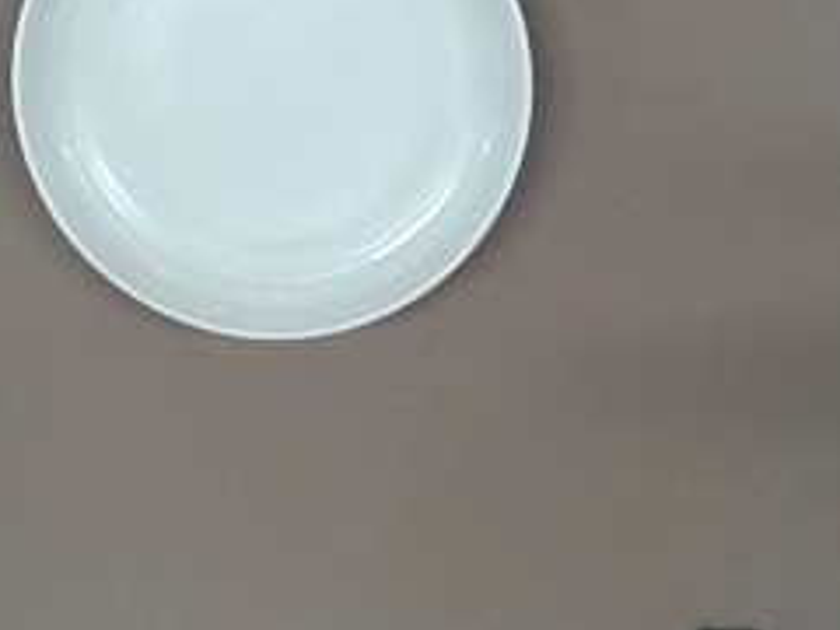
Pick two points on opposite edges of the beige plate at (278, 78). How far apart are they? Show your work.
Physical span ≈ 19.9 cm
Edges: (12, 82), (533, 82)
Apparent span = 533 - 12 = 521 px
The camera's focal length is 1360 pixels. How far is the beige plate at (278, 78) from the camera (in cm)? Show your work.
Distance from the camera = focal length · physical span / apparent span = 1360 · 19.9 / 521 = 51.9 cm
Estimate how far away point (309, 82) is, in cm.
53.8
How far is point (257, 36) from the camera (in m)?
0.53
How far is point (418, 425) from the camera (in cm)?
57.2
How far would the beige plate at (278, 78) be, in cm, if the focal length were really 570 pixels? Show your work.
Distance from the camera = focal length · physical span / apparent span = 570 · 19.9 / 521 = 21.8 cm
